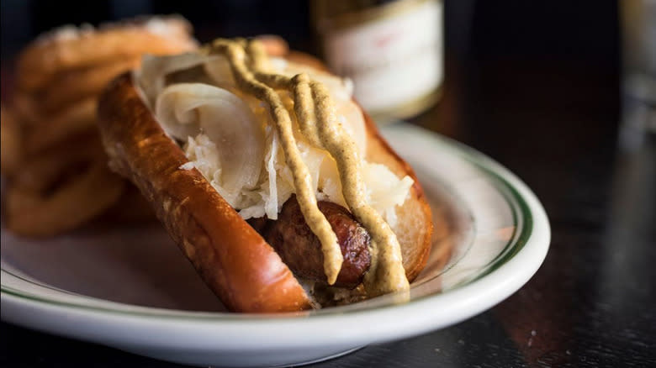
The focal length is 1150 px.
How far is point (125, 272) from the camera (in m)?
0.48
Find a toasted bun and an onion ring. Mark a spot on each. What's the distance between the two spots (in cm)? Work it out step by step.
Toasted bun: pixel (222, 223), depth: about 39.7 cm
Onion ring: pixel (97, 47), depth: about 57.9 cm
Offset across the image: about 11.4 cm
Depth offset = 57.9 - 39.7 = 18.2 cm
Total distance = sqrt(offset across the image^2 + depth offset^2) = sqrt(11.4^2 + 18.2^2) = 21.5 cm
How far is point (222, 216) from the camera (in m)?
0.40
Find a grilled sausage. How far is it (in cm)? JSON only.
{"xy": [310, 246], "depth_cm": 39.5}
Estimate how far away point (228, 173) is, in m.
0.42
